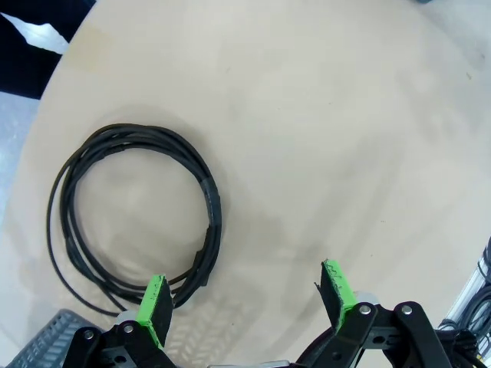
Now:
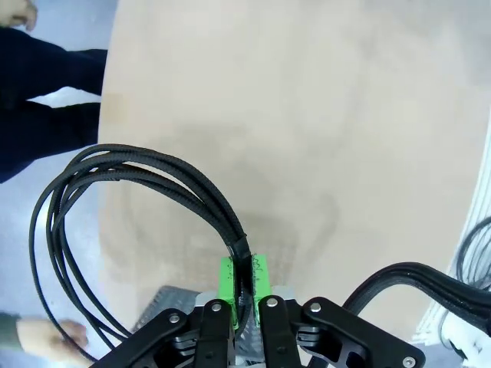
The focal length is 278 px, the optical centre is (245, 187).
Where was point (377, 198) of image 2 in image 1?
[369, 284]
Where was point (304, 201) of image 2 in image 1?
[288, 266]
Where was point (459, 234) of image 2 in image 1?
hidden
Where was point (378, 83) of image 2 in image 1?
[419, 153]
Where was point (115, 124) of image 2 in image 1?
[78, 70]
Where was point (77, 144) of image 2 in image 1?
[34, 90]
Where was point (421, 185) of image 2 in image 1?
[416, 280]
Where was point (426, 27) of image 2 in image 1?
[477, 113]
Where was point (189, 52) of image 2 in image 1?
[218, 16]
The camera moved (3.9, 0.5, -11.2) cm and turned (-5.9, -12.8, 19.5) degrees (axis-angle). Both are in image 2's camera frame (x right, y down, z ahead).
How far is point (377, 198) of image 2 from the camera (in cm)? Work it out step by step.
Match in image 1: (369, 284)
Lens distortion: too large to triangulate
Estimated depth ≈ 36.0 cm
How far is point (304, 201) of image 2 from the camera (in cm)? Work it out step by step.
Match in image 1: (288, 266)
Lens distortion: small
Without the rotation = (288, 266) rotated by (5.9, 12.8, -19.5) degrees = (373, 210)
Disparity in x = 373 - 304 = 69 px
Pixels from centre = 373 - 245 = 128 px
Depth = (focal length × move right - pixels from centre × move ahead) / disparity = (278 × 3.9 - 128 × (-11.2)) / 69 = (1084.2 - (-1433.6)) / 69 = 2517.8 / 69 = 36.5 cm
